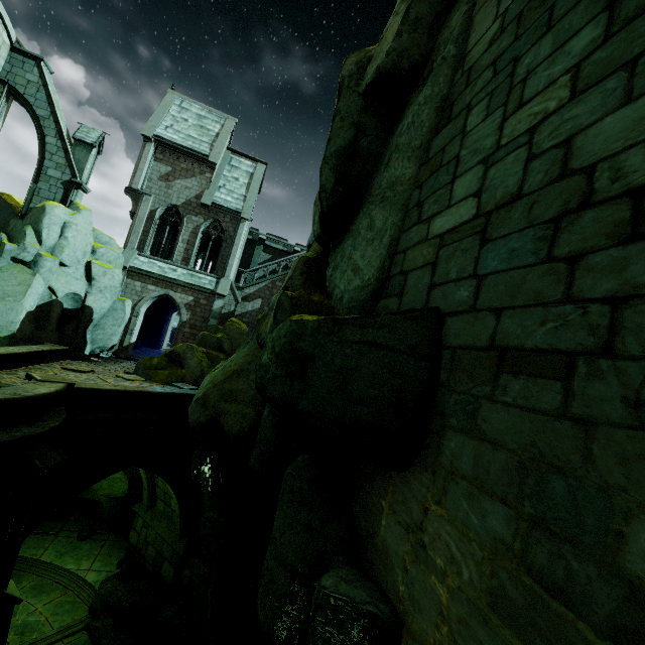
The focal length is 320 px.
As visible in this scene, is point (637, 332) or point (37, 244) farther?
point (37, 244)

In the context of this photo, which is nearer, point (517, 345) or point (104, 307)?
point (517, 345)

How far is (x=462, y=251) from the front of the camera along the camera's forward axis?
430cm

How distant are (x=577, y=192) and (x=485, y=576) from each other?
3.50 m

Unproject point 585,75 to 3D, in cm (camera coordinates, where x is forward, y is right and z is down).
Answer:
(322, 262, -247)

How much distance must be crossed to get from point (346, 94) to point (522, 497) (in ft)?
30.1

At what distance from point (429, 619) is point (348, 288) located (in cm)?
546

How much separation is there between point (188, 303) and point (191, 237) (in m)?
5.23

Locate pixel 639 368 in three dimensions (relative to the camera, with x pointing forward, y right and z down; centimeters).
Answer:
(216, 213, 31)

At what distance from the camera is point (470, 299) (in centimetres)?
390

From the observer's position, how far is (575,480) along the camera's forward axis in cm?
233

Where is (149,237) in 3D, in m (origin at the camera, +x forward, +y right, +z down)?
(23.80, -12.75, -6.28)

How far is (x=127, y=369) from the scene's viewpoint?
18.9 meters

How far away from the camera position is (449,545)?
320 cm

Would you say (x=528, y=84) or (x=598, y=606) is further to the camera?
(x=528, y=84)

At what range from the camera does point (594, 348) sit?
2.46 m

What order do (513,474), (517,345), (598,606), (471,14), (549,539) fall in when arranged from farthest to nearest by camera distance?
(471,14)
(517,345)
(513,474)
(549,539)
(598,606)

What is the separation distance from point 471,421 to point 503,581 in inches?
51.4

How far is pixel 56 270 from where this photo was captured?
1695 centimetres

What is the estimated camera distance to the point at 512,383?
3.04 m

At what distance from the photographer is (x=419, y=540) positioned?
3.60 m

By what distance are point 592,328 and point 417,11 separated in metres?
8.14

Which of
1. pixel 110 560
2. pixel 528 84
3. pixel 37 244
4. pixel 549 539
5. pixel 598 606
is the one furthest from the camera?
pixel 37 244
